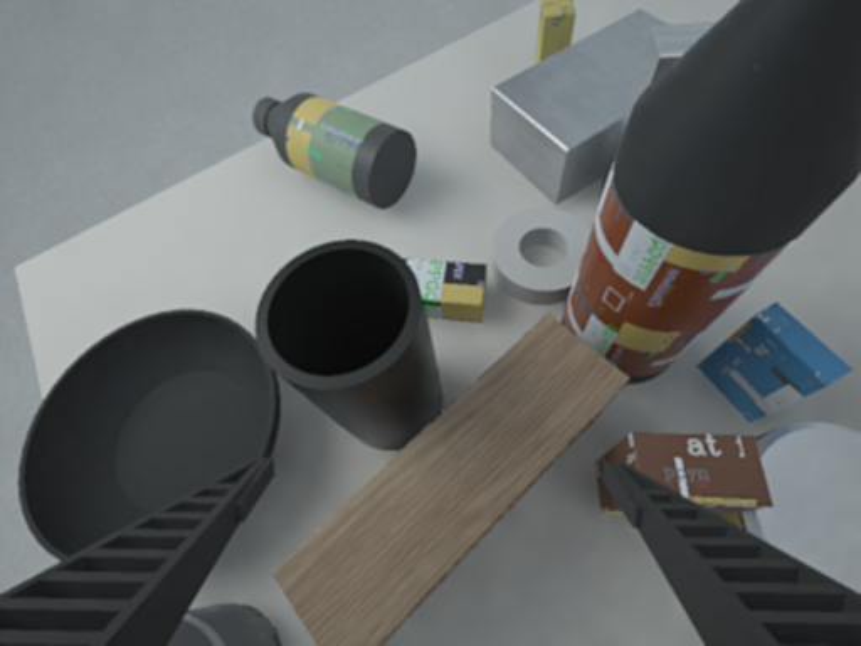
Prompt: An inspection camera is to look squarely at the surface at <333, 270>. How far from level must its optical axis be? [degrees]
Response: 0

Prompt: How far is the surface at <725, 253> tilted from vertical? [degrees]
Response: 1

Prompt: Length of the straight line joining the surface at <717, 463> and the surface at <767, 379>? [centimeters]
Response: 7.4

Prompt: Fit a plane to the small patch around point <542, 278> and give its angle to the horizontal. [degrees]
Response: 0

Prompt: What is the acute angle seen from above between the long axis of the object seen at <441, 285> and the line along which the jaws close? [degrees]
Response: 8

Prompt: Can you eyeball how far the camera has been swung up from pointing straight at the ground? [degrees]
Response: 28

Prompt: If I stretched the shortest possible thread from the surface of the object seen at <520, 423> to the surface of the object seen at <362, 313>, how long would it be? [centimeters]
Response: 1.1

